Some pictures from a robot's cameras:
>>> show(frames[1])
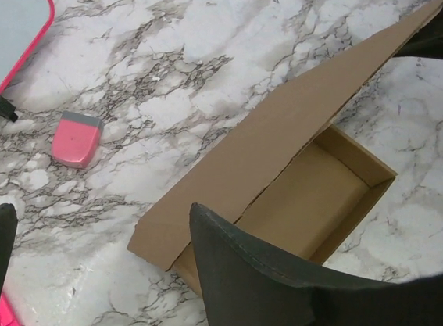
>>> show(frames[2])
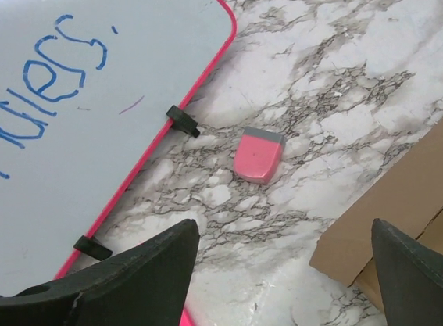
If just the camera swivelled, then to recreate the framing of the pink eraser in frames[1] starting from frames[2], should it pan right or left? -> Right
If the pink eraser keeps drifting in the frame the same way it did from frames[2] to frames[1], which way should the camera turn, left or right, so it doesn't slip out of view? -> Left
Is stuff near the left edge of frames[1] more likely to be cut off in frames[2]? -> No
